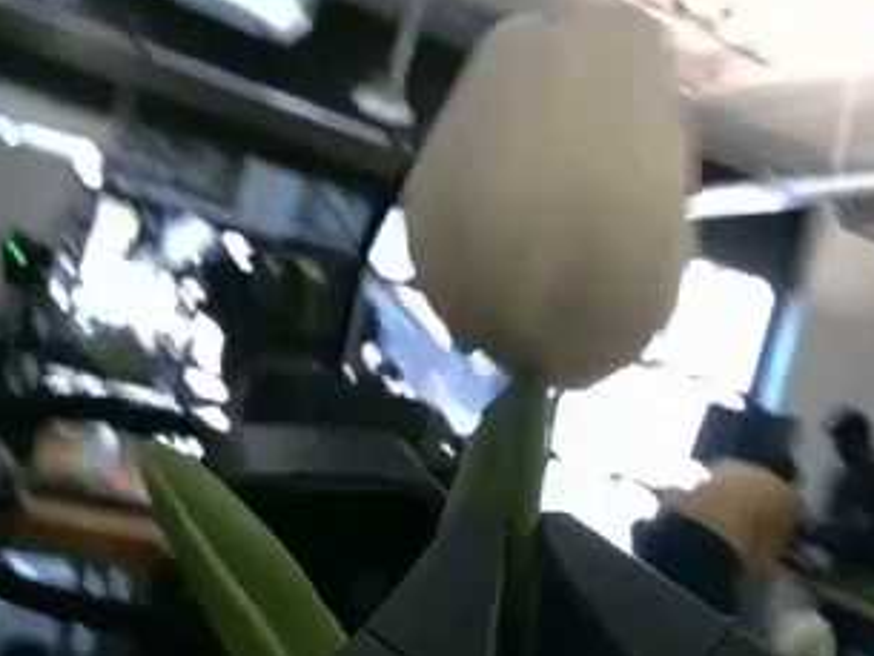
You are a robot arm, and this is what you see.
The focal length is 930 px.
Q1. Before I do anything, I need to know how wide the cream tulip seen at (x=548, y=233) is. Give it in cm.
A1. Just about 3 cm.

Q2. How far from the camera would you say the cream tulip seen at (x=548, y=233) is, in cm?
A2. About 10 cm from the camera.

